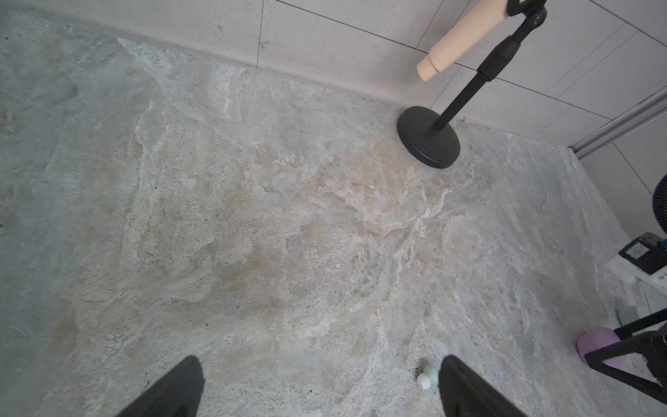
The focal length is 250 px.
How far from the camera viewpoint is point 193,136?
0.907 feet

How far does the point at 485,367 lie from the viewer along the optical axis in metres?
0.28

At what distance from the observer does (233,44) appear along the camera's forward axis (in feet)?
1.21

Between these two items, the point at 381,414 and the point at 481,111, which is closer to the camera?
the point at 381,414

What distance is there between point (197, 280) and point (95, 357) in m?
0.08

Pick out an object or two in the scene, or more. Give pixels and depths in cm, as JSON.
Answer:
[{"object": "mint earbud", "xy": [428, 375], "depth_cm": 23.7}]

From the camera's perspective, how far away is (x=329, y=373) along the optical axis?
213 mm

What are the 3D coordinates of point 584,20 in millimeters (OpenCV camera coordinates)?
(382, -266, 423)

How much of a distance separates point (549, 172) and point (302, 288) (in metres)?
0.59

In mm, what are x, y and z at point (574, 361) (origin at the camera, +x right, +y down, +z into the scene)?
(314, 187, 328)

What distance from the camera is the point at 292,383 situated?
0.20 m

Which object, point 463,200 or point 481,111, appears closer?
point 463,200

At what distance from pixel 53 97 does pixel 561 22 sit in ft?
2.20

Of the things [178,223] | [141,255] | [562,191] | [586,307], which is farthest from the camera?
[562,191]

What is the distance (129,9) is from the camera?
31.8 centimetres

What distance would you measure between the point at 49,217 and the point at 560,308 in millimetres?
602

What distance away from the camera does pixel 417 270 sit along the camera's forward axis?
0.30 metres

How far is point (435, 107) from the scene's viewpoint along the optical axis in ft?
1.71
